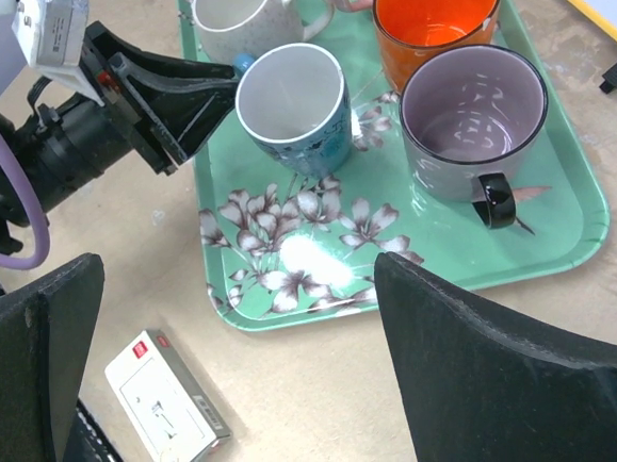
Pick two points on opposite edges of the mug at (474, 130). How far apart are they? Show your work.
Actual size ≈ 8.4 cm
Opposite edges: (400, 108), (529, 147)
Size in pixels = √((529 - 400)² + (147 - 108)²) = 135 px
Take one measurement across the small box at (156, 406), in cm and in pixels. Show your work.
Actual size ≈ 6.0 cm
Opposite edges: (133, 423), (195, 380)
Size in pixels = √((195 - 133)² + (423 - 380)²) = 75 px
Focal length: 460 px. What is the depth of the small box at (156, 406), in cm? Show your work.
Depth = focal length × actual size / size in pixels = 460 × 6.0 / 75 = 36.8 cm
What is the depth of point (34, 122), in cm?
32.4
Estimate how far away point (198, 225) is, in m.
0.453
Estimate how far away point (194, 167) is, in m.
0.456
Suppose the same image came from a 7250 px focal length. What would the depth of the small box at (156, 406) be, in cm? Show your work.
Depth = focal length × actual size / size in pixels = 7250 × 6.0 / 75 = 580.0 cm
